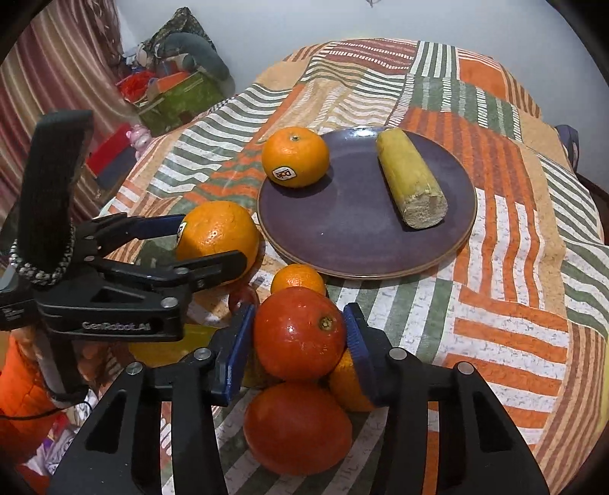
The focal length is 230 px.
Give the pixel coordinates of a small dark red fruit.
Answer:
(244, 297)

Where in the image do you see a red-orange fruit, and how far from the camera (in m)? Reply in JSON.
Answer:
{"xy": [299, 339], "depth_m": 0.093}

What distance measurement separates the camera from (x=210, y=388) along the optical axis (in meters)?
0.063

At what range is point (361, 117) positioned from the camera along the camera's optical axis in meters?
0.267

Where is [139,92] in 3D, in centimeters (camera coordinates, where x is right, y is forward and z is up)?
(-104.6, 101.4, 105.5)

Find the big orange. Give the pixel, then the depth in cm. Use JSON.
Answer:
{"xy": [217, 232], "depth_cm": 15.1}

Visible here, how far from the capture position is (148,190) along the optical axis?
0.306 m

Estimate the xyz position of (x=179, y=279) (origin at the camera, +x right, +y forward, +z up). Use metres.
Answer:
(-0.056, 0.101, -0.013)

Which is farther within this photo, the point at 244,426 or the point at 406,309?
the point at 406,309

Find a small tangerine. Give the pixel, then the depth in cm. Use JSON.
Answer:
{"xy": [299, 278], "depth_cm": 13.5}

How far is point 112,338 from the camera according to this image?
0.076 metres

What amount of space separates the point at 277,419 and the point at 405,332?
0.086 m

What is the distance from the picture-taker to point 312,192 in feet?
0.693

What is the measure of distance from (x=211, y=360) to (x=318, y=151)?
0.584 ft

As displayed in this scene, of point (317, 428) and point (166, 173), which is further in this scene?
point (166, 173)

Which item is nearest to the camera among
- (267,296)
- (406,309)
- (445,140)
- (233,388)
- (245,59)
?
(233,388)

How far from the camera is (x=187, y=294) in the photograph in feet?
0.326

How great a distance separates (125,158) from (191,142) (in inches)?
28.78

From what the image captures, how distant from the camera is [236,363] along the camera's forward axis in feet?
0.252

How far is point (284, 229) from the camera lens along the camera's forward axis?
0.614 feet

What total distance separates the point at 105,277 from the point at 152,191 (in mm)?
273
